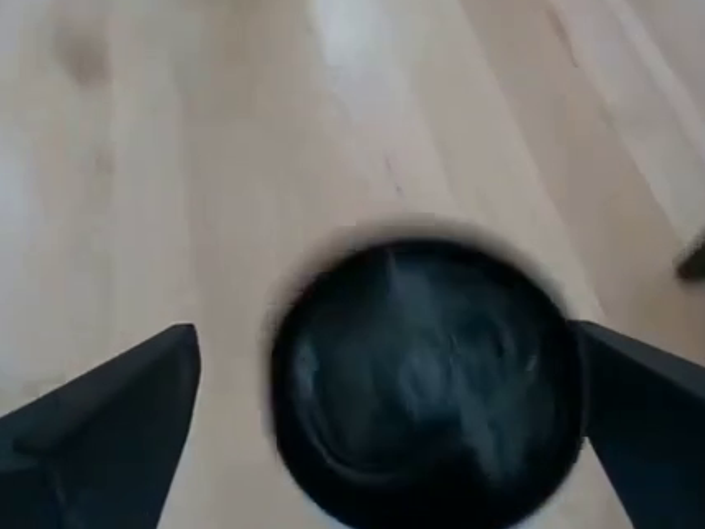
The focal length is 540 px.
<question>Pixel (37,261) and pixel (183,424): which is further from the camera?</question>
<answer>pixel (37,261)</answer>
<question>How far back is pixel (644,68) relative to pixel (71,360), as seen by the camera? I need it in meters. Just the number.</question>
<answer>0.05</answer>
<question>Checking: how far is pixel (639,33) from my camera right now? I need it in meters. Just the number.</question>
<answer>0.32</answer>
<question>How far away from the viewer does pixel (277,254) sit? I need it in meters. Just the number.</question>
<answer>0.28</answer>
<question>In the actual world, pixel (2,323) is how far from pixel (183,424)? I need it in meters. Just the number.</question>
<answer>0.24</answer>
<question>Let me know the depth of pixel (2,323). I need it in meters. Just the number.</question>
<answer>0.28</answer>
<question>Could you work out the distance between pixel (71,360) and pixel (37,261)? I need it in meters. Just the number.</question>
<answer>0.07</answer>
